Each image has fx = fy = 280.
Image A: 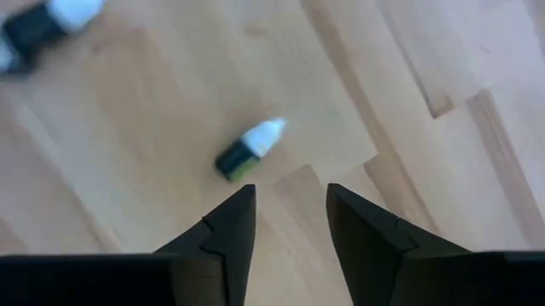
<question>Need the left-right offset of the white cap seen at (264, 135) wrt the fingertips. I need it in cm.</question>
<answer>1.5 cm left</answer>
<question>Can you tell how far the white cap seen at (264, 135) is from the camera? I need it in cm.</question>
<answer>16.7 cm</answer>
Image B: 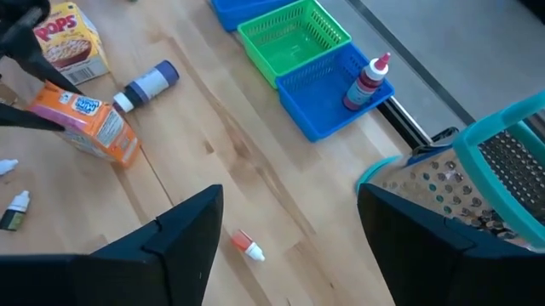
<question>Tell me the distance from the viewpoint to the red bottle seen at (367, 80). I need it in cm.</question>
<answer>39.0 cm</answer>
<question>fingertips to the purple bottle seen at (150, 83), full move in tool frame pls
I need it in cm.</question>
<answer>18.6 cm left / 0.9 cm up / 31.2 cm forward</answer>
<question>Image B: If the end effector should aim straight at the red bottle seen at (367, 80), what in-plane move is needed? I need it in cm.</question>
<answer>12.4 cm right / 1.3 cm up</answer>
